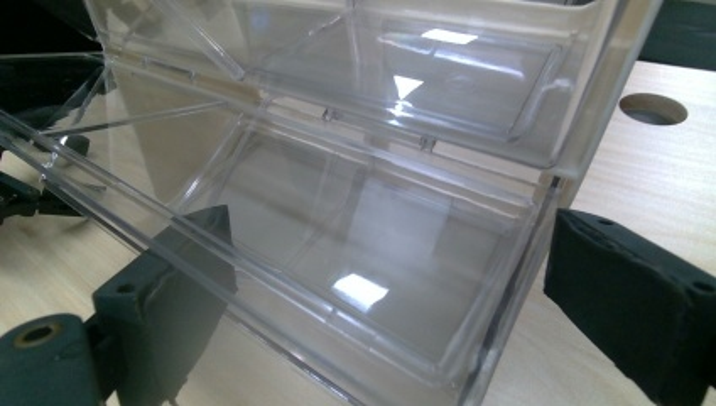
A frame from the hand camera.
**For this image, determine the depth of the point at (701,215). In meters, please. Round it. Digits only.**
0.25

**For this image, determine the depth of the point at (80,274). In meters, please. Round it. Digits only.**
0.27

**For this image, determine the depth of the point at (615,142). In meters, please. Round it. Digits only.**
0.30

